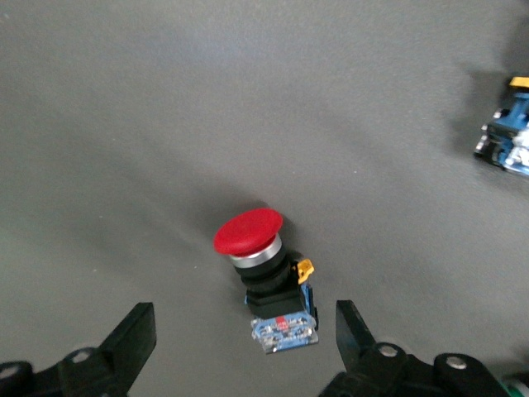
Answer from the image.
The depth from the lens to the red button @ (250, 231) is 16 centimetres.
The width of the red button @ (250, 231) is 4 centimetres.
